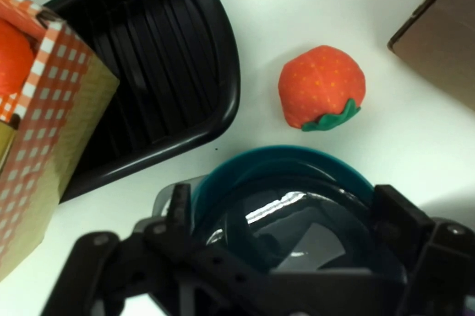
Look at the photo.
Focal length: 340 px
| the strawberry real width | 0.05 m |
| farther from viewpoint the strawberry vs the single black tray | the single black tray |
